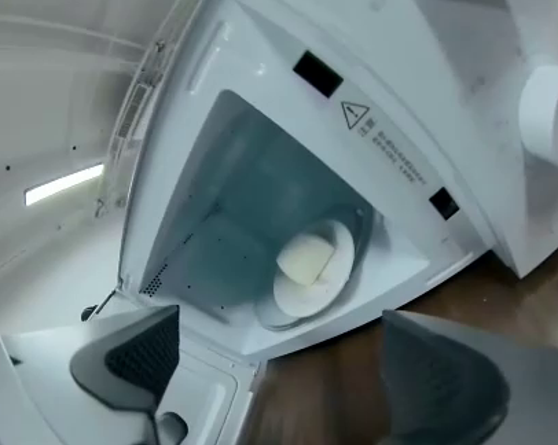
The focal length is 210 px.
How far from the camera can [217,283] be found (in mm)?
351

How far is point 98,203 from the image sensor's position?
2951mm

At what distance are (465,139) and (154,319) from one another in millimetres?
132

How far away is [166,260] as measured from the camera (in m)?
0.303

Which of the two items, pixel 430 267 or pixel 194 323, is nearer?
pixel 430 267

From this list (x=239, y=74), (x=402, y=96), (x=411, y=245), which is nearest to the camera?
(x=402, y=96)

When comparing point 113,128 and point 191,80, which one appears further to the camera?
point 113,128

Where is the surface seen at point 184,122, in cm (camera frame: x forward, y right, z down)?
(10.8, -5.5, -5.8)

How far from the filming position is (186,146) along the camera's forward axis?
4.60 inches

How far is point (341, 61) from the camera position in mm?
69

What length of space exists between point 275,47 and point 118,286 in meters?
0.316

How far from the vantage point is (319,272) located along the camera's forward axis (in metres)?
0.228

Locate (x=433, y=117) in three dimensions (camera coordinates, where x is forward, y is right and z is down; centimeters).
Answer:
(6.0, 5.7, -3.8)

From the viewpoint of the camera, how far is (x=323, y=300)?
0.199 m

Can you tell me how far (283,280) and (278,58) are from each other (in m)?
0.250

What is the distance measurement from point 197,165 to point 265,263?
1.088ft

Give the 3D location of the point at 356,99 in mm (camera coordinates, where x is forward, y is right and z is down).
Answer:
(86, 37, -58)

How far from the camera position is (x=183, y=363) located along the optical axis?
0.767ft

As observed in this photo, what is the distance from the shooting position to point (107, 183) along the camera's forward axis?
295.3 centimetres

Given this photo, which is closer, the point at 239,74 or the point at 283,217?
the point at 239,74

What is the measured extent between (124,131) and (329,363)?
3.781 metres

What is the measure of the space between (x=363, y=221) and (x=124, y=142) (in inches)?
148.67

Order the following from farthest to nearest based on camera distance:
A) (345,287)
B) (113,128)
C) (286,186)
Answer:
1. (113,128)
2. (286,186)
3. (345,287)
